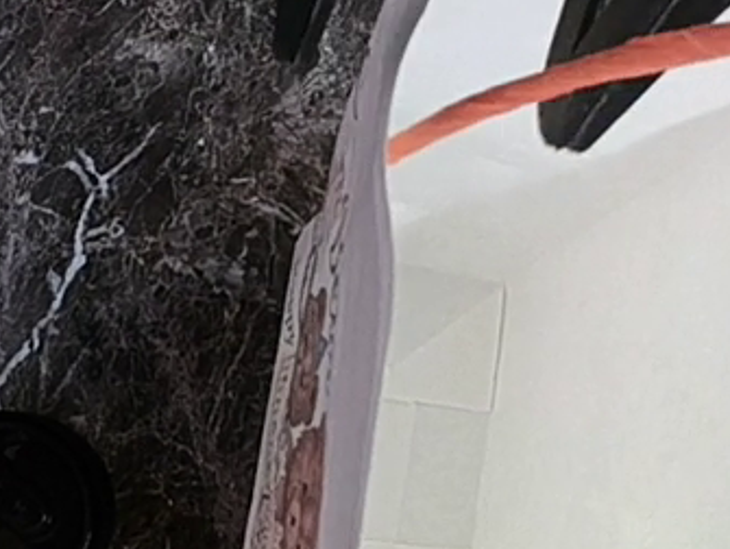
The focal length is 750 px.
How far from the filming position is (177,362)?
0.364m

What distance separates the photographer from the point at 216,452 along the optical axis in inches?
13.94

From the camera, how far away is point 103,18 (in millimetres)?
412

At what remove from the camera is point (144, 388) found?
359mm

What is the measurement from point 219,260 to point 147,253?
3.8 cm

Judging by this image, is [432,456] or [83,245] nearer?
[432,456]

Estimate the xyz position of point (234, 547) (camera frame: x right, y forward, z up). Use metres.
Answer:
(-0.062, 0.342, -0.133)

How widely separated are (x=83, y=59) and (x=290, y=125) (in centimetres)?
13.1

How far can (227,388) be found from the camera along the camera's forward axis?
0.363 metres

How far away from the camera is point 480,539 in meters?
0.316

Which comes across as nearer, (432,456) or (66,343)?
(432,456)

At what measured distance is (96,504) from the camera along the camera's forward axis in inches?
12.21

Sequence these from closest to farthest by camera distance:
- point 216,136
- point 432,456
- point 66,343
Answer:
point 432,456 < point 66,343 < point 216,136

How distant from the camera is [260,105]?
0.405 m

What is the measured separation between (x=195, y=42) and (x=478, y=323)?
22.9cm

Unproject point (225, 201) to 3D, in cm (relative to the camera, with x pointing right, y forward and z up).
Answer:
(-7.4, 38.8, 3.8)

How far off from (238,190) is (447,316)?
0.132 metres

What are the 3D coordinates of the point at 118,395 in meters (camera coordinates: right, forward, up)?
(-0.122, 0.356, -0.062)

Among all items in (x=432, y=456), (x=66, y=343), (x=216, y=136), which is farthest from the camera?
(x=216, y=136)

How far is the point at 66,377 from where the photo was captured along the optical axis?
14.02 inches

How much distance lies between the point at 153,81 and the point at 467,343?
0.227 m

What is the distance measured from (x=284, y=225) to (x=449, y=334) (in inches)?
4.20
